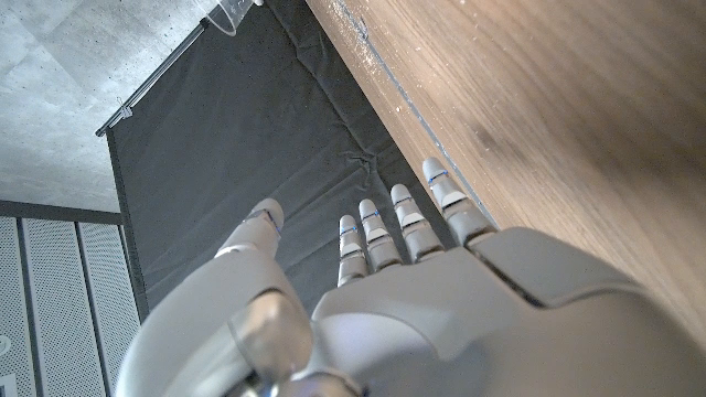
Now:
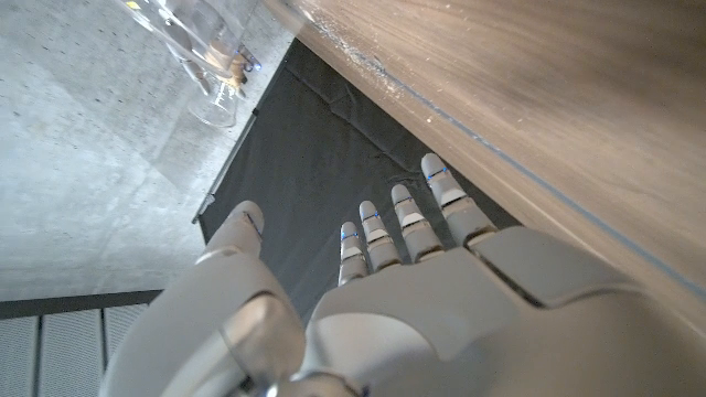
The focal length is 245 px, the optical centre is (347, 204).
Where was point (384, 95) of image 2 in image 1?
[359, 63]
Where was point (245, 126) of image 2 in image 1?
[188, 36]
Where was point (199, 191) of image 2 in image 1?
[111, 97]
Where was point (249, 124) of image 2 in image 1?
[194, 35]
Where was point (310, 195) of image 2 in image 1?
[255, 145]
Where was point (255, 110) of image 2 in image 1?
[204, 21]
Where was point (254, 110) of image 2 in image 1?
[203, 20]
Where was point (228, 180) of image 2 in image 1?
[155, 96]
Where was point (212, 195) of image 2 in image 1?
[129, 108]
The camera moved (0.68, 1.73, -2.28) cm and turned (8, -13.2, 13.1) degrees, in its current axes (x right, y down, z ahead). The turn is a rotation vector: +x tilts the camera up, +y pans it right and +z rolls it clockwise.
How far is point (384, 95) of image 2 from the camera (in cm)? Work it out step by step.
In image 1: (359, 63)
Lens distortion: small, but non-square pixels can throw off triangulation
Estimated depth: about 52.4 cm
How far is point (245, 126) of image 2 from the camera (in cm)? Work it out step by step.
In image 1: (188, 36)
Lens distortion: small, but non-square pixels can throw off triangulation
Estimated depth: about 113.3 cm
